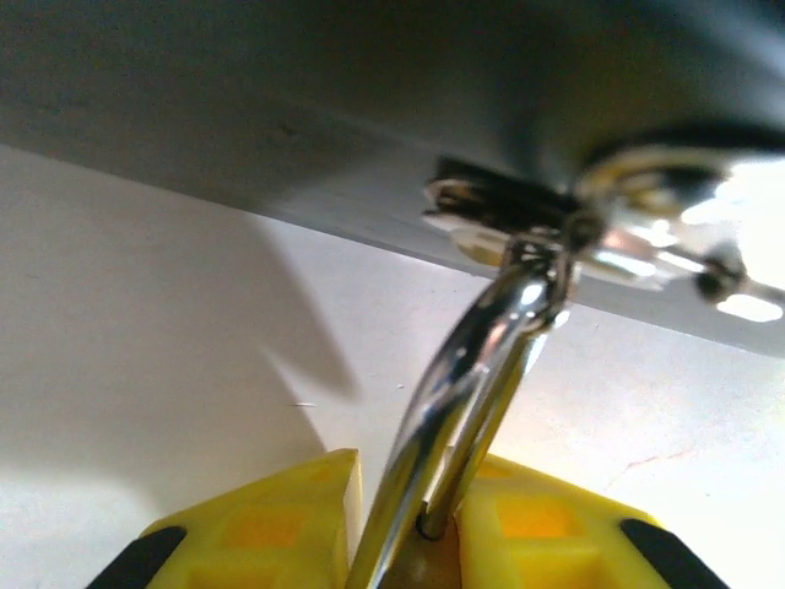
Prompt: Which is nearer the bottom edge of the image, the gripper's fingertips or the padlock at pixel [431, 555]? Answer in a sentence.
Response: The padlock at pixel [431, 555] is nearer the bottom of the image than the gripper's fingertips.

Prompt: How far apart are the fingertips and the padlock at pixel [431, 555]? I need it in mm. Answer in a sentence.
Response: The gap from the gripper tips to the padlock at pixel [431, 555] is around 20 millimeters.

